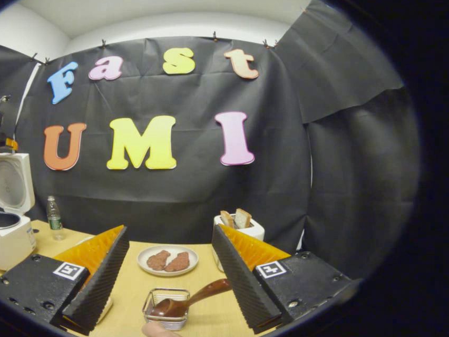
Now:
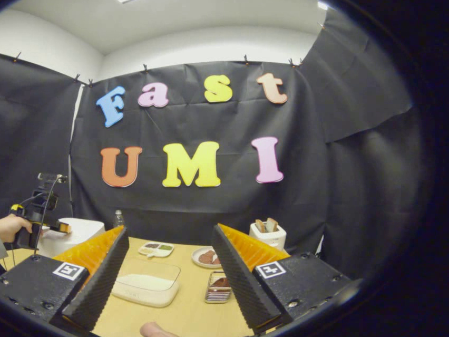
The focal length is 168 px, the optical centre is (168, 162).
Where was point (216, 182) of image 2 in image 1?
[171, 163]
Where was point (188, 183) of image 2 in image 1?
[137, 164]
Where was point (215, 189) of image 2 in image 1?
[170, 173]
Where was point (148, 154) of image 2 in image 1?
[92, 131]
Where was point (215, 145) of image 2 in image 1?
[171, 120]
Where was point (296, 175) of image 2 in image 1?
[269, 158]
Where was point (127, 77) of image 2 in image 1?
[84, 53]
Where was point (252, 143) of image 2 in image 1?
[216, 118]
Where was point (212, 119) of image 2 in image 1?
[169, 92]
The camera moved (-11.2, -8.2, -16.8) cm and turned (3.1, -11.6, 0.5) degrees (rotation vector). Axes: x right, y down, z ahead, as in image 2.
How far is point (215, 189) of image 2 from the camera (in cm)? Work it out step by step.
Match in image 1: (170, 173)
Lens distortion: too large to triangulate
Depth by eye ≈ 94.0 cm
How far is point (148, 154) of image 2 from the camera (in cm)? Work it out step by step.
Match in image 1: (92, 131)
Lens distortion: too large to triangulate
Depth by eye ≈ 110.6 cm
